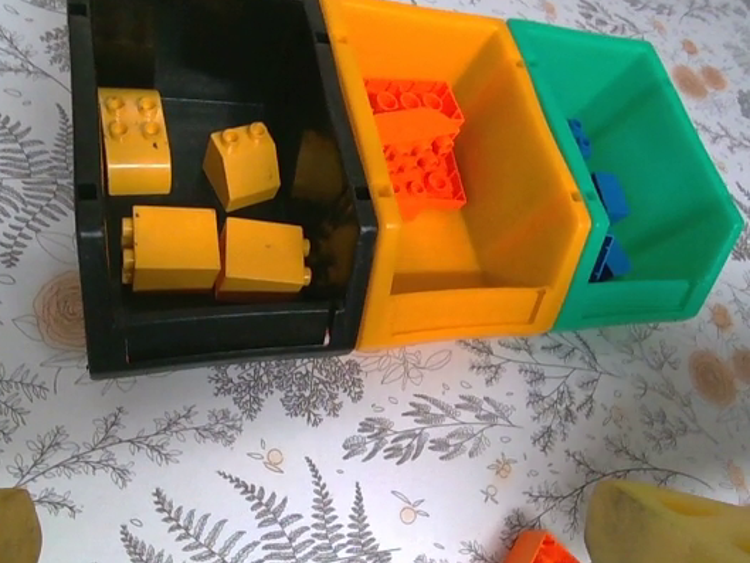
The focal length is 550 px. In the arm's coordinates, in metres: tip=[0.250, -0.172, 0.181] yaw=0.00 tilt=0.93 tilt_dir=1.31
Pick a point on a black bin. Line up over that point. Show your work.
Black bin: at (197, 353)
Where the gripper would land: (182, 543)
Error right in the picture ≈ -0.004 m
Error up in the picture ≈ 0.074 m
Picture right, in the arm's axes = (cos(yaw), sin(yaw)) = (cos(0.00), sin(0.00)) = (1.000, 0.000)
Picture up, in the arm's axes = (-sin(yaw), cos(yaw)) = (0.000, 1.000)
Move = error right · picture right + error up · picture up = -0.004 · (1.000, 0.000) + 0.074 · (0.000, 1.000) = (-0.004, 0.074) m
New position = tip + move = (0.250, -0.172) + (-0.004, 0.074) = (0.246, -0.098) m
Length of the move = √((-0.004)² + 0.074²) = 0.074 m
Lined up before the move (within 0.02 m)? 0.074 ≥ 0.02, so no
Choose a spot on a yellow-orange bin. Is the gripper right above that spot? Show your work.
Yellow-orange bin: at (509, 182)
Where the gripper would land: (182, 543)
Error right in the picture ≈ 0.163 m
Error up in the picture ≈ 0.189 m
Picture right, in the arm's axes = (cos(yaw), sin(yaw)) = (cos(0.00), sin(0.00)) = (1.000, 0.000)
Picture up, in the arm's axes = (-sin(yaw), cos(yaw)) = (0.000, 1.000)
Move = error right · picture right + error up · picture up = 0.163 · (1.000, 0.000) + 0.189 · (0.000, 1.000) = (0.163, 0.189) m
New position = tip + move = (0.250, -0.172) + (0.163, 0.189) = (0.413, 0.017) m
Length of the move = √(0.163² + 0.189²) = 0.250 m
Lined up (within 0.02 m)? 0.250 ≥ 0.02, so no
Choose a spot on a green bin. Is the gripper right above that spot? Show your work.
Green bin: at (672, 182)
Where the gripper would land: (182, 543)
Error right in the picture ≈ 0.282 m
Error up in the picture ≈ 0.209 m
Picture right, in the arm's axes = (cos(yaw), sin(yaw)) = (cos(0.00), sin(0.00)) = (1.000, 0.000)
Picture up, in the arm's axes = (-sin(yaw), cos(yaw)) = (0.000, 1.000)
Move = error right · picture right + error up · picture up = 0.282 · (1.000, 0.000) + 0.209 · (0.000, 1.000) = (0.282, 0.209) m
New position = tip + move = (0.250, -0.172) + (0.282, 0.209) = (0.532, 0.037) m
Length of the move = √(0.282² + 0.209²) = 0.351 m
Lined up (within 0.02 m)? 0.351 ≥ 0.02, so no
